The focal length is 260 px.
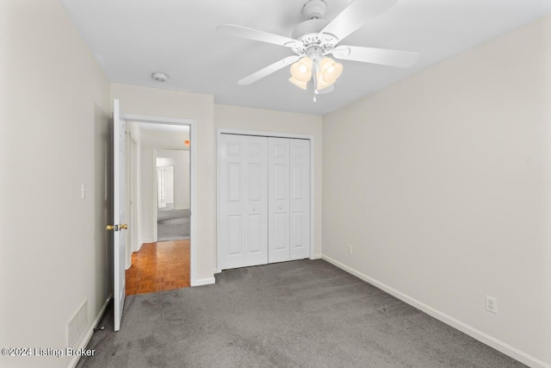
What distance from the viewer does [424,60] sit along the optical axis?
239 centimetres

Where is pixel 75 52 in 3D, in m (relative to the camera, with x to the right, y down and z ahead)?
(-1.44, -0.95, 1.89)

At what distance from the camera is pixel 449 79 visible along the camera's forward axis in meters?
2.36

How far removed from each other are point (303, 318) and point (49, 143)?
2368 millimetres

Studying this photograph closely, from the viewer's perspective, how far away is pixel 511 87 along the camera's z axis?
1938mm

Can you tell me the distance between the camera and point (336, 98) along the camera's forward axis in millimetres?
3461

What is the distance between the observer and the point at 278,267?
12.9 ft

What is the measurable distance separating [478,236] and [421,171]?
76 centimetres

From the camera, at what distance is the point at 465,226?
2.24 meters

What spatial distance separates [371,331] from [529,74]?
7.50 feet

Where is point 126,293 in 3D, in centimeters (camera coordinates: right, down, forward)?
(-171, 125, 301)

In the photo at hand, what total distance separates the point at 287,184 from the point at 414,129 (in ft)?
6.66

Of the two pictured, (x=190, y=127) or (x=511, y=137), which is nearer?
(x=511, y=137)

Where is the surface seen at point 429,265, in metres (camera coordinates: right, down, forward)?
(1.50, 0.80, 2.56)

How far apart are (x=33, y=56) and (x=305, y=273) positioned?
3.43 meters

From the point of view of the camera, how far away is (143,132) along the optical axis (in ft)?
16.9

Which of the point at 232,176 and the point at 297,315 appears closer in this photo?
the point at 297,315

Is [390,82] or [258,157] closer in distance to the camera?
[390,82]

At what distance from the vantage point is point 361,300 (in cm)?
284

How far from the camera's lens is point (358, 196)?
3.52m

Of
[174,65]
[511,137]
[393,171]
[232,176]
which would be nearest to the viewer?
[511,137]

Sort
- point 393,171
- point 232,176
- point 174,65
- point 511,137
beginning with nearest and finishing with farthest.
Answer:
point 511,137 → point 174,65 → point 393,171 → point 232,176

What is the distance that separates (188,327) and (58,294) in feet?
3.51
